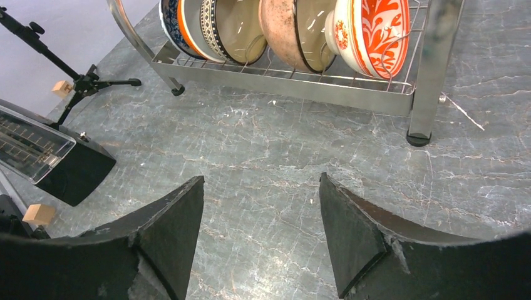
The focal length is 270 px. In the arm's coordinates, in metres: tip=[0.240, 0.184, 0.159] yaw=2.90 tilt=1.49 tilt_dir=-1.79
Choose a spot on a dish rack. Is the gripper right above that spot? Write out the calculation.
Dish rack: pixel (406, 96)
Spot straight below the gripper: (313, 247)
Gap right in the image: about 0.108 m
Gap up in the image: about 0.101 m
Image right, in the arm's axes = (cos(yaw), sin(yaw)) = (cos(2.90), sin(2.90)) = (-0.971, 0.239)
Image up, in the arm's axes = (-sin(yaw), cos(yaw)) = (-0.239, -0.971)
Move = gap right * image right + gap up * image up = 0.108 * (-0.971, 0.239) + 0.101 * (-0.239, -0.971) = (-0.129, -0.072) m
New position = tip + move = (0.240, 0.184) + (-0.129, -0.072) = (0.111, 0.112) m
Distance to move = sqrt((-0.129)^2 + (-0.072)^2) = 0.148 m
Lined up (within 0.02 m)? 0.148 >= 0.02, so no
